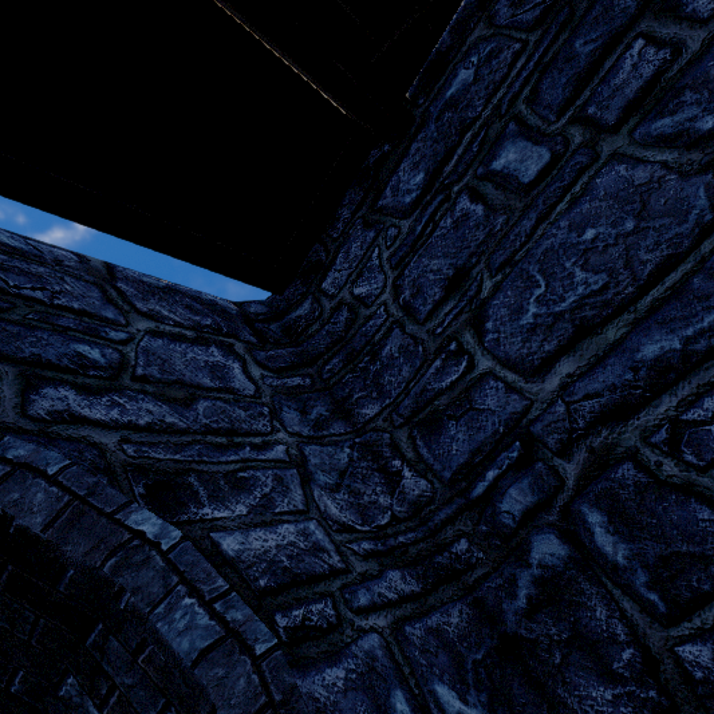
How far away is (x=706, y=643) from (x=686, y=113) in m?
2.33

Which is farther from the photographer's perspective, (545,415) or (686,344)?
(545,415)

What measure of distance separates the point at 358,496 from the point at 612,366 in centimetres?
151

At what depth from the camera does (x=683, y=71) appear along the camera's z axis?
2.22 metres

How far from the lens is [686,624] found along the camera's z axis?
179 cm

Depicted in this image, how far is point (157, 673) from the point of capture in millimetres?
1209

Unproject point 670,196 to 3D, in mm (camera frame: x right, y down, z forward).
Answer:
(1461, -743, 2148)

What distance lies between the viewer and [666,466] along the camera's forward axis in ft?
6.37

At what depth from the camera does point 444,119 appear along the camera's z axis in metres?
3.13

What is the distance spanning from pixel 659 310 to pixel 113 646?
2.58 meters

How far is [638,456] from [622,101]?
1808mm

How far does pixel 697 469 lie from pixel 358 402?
6.14ft

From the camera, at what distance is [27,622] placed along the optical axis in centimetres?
134

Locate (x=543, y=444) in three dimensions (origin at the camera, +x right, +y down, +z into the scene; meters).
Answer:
(0.97, 0.46, 2.29)

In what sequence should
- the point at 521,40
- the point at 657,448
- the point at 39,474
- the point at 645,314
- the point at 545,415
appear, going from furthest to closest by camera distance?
the point at 521,40
the point at 545,415
the point at 645,314
the point at 657,448
the point at 39,474

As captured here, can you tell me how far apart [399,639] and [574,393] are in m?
1.46

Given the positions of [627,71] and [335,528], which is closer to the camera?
[335,528]

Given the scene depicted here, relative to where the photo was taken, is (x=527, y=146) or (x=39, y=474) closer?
(x=39, y=474)

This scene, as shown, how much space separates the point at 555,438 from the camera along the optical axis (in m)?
2.25

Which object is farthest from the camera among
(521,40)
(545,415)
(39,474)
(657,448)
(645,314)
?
(521,40)

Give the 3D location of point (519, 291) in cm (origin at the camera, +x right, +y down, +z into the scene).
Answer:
(92, -36, 253)

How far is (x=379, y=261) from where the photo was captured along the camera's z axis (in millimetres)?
3284

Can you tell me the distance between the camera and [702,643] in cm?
175
